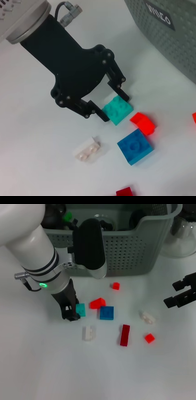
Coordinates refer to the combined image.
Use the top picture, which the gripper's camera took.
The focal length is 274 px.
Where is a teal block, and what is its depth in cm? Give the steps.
Location: (119, 110)
Edges: (108, 117), (126, 101)
Apparent size = sqrt((126 - 108)**2 + (117 - 101)**2) = 24 px
Real size ~ 3.1 cm
Distance from the camera = focal length * real size / apparent size = 274 * 3.1 / 24 = 35.4 cm
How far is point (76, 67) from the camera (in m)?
0.30
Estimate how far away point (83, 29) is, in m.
0.51
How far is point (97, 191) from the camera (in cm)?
31.9
